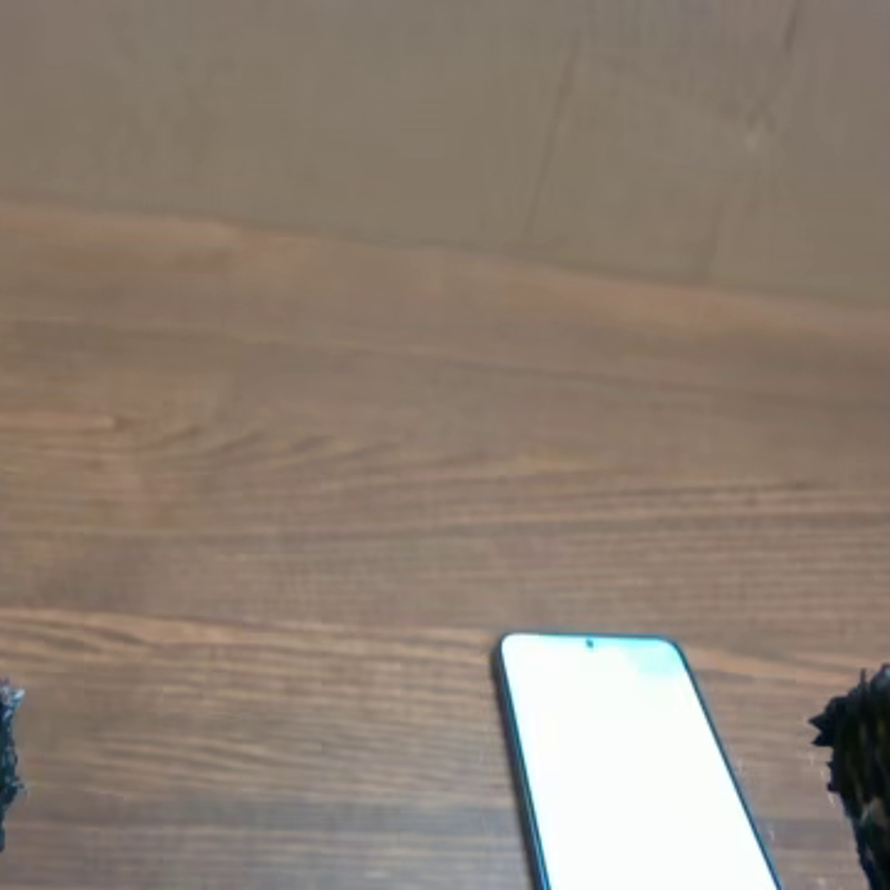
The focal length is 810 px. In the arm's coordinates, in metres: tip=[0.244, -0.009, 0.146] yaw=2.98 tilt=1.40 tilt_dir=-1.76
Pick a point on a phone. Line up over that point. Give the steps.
Phone: pixel (639, 819)
Going straight down, the gripper lands: below the picture
Gap right in the picture ≈ 0.107 m
Gap up in the picture ≈ 0.083 m
Picture right, in the arm's axes = (cos(yaw), sin(yaw)) = (cos(2.98), sin(2.98)) = (-0.987, 0.161)
Picture up, in the arm's axes = (-sin(yaw), cos(yaw)) = (-0.161, -0.987)
Move = gap right × picture right + gap up × picture up = 0.107 × (-0.987, 0.161) + 0.083 × (-0.161, -0.987) = (-0.119, -0.065) m
Target = tip + move = (0.244, -0.009) + (-0.119, -0.065) = (0.125, -0.074) m
Length of the move = √((-0.119)² + (-0.065)²) = 0.136 m
Already lined up (within 0.02 m)? 0.136 ≥ 0.02, so no
